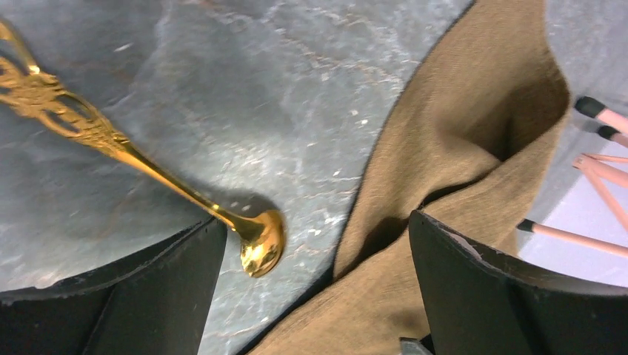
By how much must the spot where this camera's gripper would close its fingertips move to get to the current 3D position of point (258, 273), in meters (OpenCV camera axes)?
(-0.032, 0.035, 0.031)

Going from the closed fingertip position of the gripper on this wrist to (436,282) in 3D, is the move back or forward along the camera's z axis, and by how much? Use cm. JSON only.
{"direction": "back", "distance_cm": 3.7}

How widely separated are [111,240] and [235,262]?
63mm

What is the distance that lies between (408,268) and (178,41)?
0.754 ft

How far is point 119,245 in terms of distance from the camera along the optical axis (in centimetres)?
12.7

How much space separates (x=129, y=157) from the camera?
11.1 cm

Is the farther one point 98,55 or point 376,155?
point 376,155

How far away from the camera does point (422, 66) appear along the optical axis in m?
0.18

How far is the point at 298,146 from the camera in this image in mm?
155

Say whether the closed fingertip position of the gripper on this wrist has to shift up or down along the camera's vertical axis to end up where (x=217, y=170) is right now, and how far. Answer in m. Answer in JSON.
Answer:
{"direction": "up", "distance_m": 0.022}

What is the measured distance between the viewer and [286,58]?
0.13 m

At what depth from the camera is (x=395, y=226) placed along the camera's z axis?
0.23 m

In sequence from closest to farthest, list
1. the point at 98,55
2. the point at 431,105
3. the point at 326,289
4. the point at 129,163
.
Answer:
the point at 98,55, the point at 129,163, the point at 431,105, the point at 326,289

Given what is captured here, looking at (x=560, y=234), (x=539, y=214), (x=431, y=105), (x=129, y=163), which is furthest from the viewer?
(x=539, y=214)

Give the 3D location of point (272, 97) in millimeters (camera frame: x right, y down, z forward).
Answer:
(-20, -34, 134)

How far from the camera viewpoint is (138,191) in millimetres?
120

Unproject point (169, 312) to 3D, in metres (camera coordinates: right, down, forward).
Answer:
(-0.044, 0.039, 0.093)

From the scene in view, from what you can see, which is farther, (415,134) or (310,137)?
(415,134)

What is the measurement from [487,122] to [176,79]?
230 mm

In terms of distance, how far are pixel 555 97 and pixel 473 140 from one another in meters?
0.07

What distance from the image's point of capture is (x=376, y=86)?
166 mm

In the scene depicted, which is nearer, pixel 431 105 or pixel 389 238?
pixel 431 105

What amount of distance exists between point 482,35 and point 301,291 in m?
0.20

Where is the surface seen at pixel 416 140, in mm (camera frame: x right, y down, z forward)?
(57, -23, 187)

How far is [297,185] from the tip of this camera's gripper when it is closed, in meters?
0.03

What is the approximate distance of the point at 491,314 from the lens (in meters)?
0.08

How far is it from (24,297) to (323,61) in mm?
123
